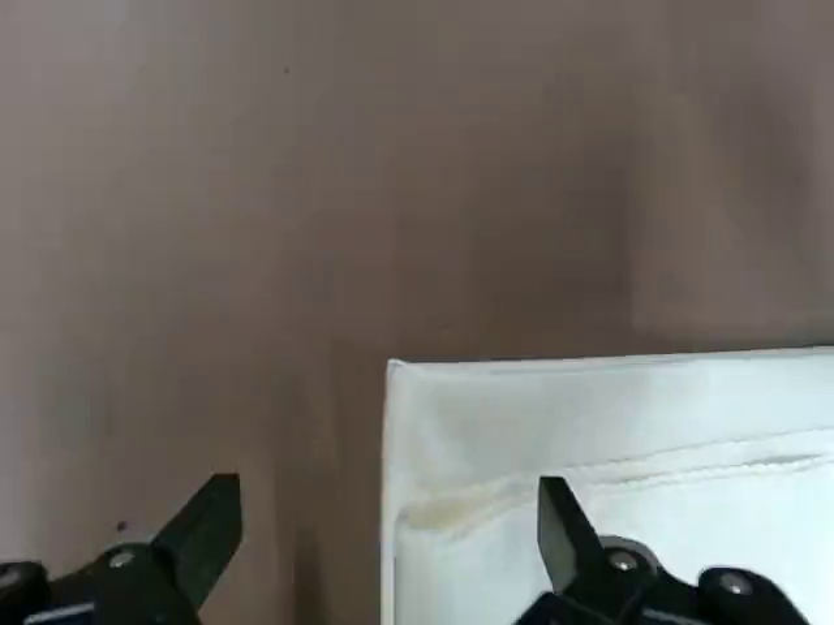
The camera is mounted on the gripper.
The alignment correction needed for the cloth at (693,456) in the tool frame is 134 millimeters right and 22 millimeters down.
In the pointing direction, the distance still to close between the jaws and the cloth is 76 millimeters.
